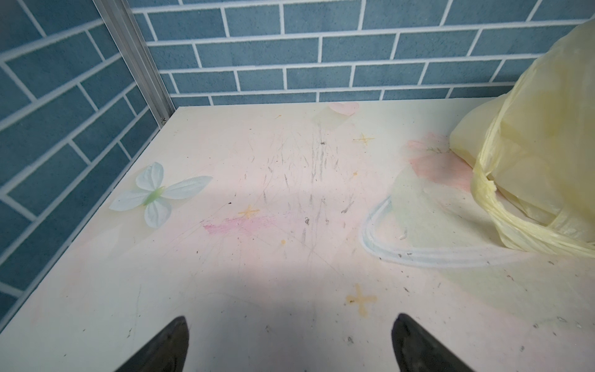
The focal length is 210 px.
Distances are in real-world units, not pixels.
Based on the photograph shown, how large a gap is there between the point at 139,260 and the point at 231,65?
1.020 ft

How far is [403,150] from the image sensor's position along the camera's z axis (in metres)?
0.279

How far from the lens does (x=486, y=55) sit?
0.343m

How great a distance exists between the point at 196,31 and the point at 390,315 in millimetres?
429

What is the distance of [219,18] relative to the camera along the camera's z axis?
0.316 metres

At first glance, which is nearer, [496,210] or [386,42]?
[496,210]

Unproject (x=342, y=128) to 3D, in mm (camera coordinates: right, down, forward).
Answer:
(76, -92, 321)

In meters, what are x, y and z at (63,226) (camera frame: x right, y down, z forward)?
(-0.290, 0.040, 0.262)

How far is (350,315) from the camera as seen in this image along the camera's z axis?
159 millimetres

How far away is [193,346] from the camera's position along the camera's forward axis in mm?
151

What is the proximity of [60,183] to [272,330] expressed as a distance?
0.321 metres

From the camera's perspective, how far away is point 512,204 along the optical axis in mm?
214

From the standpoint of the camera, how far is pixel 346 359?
5.63 inches

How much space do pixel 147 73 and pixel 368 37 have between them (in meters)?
0.371

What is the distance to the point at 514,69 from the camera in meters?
0.355

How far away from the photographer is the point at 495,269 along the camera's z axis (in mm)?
175

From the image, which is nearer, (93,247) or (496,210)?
(496,210)

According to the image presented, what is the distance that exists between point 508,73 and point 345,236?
0.427 metres

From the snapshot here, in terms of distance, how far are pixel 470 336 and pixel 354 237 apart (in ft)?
0.333

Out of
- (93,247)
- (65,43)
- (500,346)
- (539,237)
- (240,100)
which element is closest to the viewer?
(500,346)

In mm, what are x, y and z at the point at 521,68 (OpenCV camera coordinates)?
(389, -197, 354)

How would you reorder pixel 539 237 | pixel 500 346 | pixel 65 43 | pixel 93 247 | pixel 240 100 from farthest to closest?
pixel 240 100 > pixel 65 43 > pixel 93 247 > pixel 539 237 > pixel 500 346

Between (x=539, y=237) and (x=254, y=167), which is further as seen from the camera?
(x=254, y=167)
